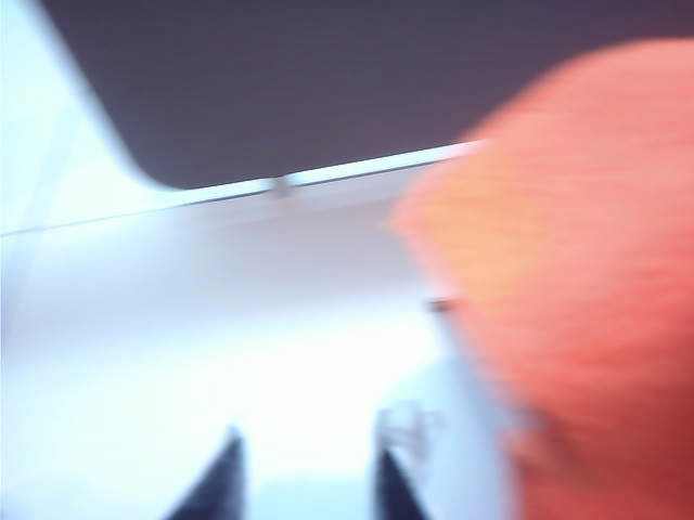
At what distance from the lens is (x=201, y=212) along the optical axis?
39.4cm

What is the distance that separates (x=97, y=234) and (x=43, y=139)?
0.592 ft

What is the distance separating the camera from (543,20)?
0.326m

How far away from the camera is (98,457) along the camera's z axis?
0.263 m

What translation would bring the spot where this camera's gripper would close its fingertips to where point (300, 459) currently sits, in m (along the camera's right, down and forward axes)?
(-0.019, 0.063, 0.156)

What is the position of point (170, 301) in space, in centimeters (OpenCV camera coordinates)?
(-12.5, 2.7, 33.3)

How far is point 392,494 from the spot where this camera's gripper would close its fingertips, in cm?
2.0

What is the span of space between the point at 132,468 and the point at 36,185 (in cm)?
30.2

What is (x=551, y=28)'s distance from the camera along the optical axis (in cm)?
33.1

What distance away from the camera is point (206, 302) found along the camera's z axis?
0.329 metres

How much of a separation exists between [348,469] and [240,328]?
0.114 metres

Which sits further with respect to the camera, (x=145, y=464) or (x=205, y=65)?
(x=205, y=65)

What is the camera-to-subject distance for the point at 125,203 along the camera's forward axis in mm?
409

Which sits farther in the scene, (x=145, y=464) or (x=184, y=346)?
(x=184, y=346)

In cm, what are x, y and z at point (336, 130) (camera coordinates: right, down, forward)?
(-1.4, -9.6, 36.0)

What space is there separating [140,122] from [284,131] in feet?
0.314

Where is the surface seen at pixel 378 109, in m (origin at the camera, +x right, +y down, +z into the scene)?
(0.016, -0.109, 0.354)

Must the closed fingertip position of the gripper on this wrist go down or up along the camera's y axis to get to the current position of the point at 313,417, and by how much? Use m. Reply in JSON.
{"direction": "down", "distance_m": 0.047}

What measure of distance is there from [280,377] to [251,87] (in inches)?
7.41

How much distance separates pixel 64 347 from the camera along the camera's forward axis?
315 mm

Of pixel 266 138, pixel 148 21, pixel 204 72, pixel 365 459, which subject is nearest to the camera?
pixel 365 459

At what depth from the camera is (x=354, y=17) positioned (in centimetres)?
30.4

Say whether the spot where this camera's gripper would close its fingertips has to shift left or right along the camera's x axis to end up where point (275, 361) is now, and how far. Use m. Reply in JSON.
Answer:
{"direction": "left", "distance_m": 0.038}

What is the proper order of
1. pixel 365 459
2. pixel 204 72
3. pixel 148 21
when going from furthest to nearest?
pixel 204 72 → pixel 148 21 → pixel 365 459

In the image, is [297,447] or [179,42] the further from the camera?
[179,42]

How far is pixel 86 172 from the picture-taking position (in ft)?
1.457

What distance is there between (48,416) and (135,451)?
0.063m
